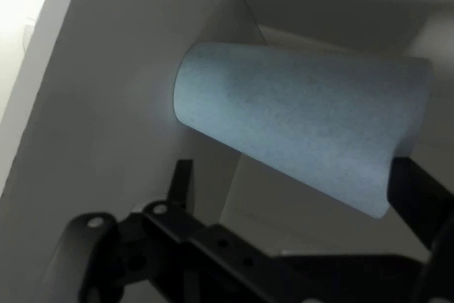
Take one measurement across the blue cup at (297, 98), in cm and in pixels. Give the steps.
Actual size ≈ 13.2 cm
Endpoints: (185, 55), (411, 143)
Apparent size = √((411 − 185)² + (143 − 55)²) = 243 px
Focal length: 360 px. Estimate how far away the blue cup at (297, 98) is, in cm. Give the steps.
Depth = focal length × actual size ÷ apparent size = 360 × 13.2 ÷ 243 = 19.6 cm
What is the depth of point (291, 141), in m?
0.18
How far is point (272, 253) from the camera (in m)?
0.38
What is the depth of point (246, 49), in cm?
21.5
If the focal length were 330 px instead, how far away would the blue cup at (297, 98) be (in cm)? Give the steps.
Depth = focal length × actual size ÷ apparent size = 330 × 13.2 ÷ 243 = 17.9 cm
